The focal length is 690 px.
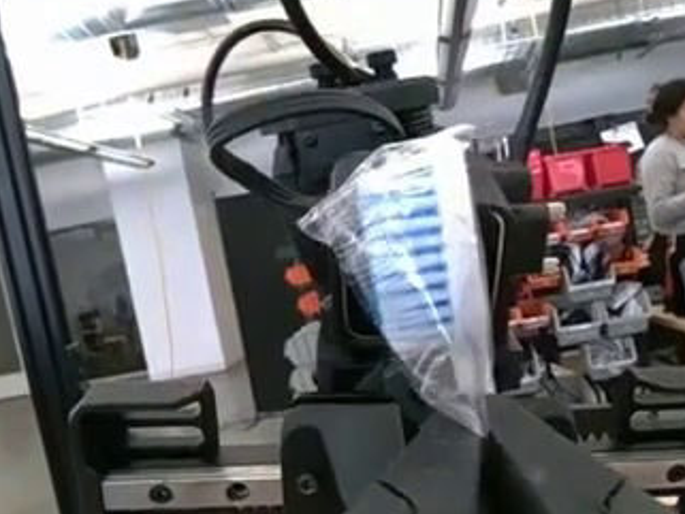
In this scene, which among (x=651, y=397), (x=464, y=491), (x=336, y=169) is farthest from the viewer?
(x=336, y=169)

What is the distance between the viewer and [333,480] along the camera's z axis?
0.168 metres

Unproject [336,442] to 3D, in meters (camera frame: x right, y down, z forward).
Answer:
(-0.001, 0.046, 0.168)

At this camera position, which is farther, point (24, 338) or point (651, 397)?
point (24, 338)

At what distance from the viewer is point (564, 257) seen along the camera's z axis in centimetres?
215.8

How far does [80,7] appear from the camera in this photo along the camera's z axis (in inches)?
146.97

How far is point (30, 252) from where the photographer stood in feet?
2.112

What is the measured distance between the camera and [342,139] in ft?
0.808

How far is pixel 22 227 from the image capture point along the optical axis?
643mm

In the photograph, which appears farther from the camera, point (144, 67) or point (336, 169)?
point (144, 67)

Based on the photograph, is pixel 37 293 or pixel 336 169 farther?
pixel 37 293

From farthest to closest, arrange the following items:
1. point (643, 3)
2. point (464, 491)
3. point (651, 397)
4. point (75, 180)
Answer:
point (75, 180) → point (643, 3) → point (651, 397) → point (464, 491)

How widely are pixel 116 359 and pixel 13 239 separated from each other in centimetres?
462.6

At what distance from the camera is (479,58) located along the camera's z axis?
457.4cm

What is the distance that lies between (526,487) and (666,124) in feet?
9.834

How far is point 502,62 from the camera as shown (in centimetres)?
464.1

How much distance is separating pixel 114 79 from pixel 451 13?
2.139m

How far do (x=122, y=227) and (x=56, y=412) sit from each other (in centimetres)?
460.6

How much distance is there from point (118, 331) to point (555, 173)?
374.1 cm

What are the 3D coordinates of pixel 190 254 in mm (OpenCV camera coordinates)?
(-1061, -8, 5021)

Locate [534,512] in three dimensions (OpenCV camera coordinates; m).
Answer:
(0.020, 0.027, 0.070)

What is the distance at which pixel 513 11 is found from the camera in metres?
4.170

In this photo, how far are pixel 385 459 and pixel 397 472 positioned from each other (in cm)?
9.7
